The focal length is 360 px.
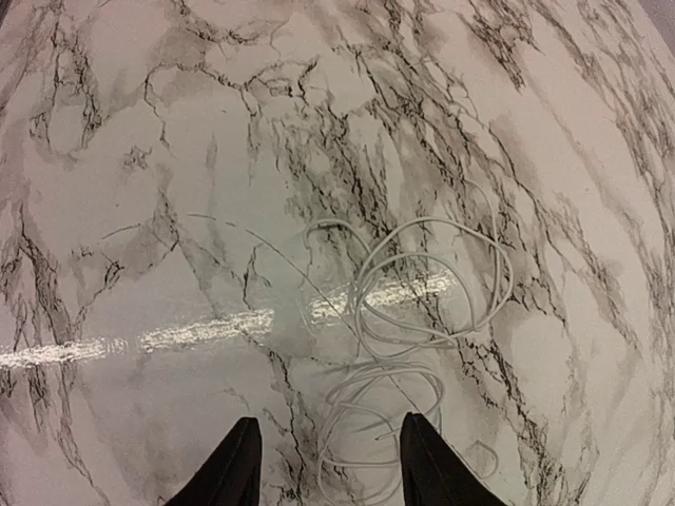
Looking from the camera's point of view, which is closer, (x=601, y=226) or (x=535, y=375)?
(x=535, y=375)

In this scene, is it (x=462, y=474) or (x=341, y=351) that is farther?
(x=341, y=351)

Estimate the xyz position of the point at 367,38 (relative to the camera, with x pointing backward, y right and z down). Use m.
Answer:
(-0.197, 0.024, -0.130)

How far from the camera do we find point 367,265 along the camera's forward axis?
0.170 metres

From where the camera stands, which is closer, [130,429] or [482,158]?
[130,429]

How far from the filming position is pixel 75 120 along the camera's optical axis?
0.169 m

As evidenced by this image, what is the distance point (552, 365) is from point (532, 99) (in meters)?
0.168

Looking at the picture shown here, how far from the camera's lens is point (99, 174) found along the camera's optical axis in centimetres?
16.5

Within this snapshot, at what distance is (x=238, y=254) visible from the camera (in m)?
0.165

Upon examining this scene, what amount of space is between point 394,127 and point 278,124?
0.202 ft

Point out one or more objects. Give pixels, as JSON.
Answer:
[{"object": "coiled pale cable", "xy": [422, 306]}]

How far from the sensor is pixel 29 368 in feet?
0.465

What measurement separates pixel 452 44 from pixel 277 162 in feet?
0.470

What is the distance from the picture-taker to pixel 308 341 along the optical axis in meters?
0.161

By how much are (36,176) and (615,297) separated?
1.187ft

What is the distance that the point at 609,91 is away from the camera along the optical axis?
21.7cm

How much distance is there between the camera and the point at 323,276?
6.59 inches

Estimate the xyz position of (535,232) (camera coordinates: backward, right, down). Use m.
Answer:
(-0.183, 0.117, -0.010)
